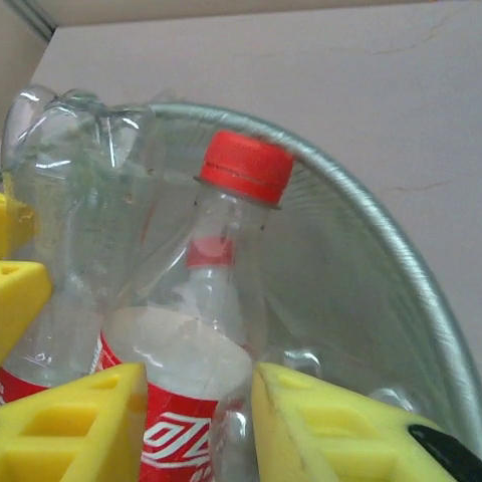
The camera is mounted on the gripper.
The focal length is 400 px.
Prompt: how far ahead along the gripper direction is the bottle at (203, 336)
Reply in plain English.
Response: Measured along the approach axis, the fingertips are short of the bottle at (203, 336) by 2.6 cm.

